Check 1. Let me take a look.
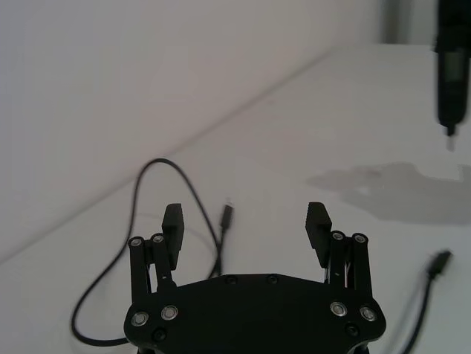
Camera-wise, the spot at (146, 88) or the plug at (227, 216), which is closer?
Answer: plug at (227, 216)
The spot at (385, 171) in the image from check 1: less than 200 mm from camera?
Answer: No
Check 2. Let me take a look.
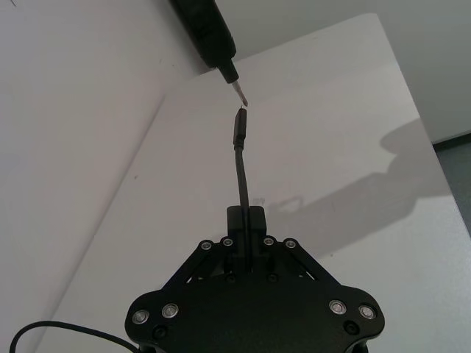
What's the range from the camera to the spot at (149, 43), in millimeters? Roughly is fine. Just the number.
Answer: 775
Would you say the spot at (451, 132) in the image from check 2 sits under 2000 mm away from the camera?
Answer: Yes
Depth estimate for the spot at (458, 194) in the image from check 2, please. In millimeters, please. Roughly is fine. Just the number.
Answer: 1029
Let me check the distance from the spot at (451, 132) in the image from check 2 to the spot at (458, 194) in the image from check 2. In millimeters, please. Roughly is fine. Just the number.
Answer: 249
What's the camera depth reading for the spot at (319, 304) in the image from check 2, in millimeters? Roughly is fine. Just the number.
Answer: 113
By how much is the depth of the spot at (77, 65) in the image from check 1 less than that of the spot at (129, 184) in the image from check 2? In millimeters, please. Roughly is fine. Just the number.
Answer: 180
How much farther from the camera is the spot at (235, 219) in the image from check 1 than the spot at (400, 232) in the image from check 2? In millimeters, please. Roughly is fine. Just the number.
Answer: 57
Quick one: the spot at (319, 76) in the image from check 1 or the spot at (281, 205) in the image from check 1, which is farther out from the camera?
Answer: spot at (319, 76) in the image from check 1
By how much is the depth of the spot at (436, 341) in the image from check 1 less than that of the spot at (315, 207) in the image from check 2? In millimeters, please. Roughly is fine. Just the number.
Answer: 130
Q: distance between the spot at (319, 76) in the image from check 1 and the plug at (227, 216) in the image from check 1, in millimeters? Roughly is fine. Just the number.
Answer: 523
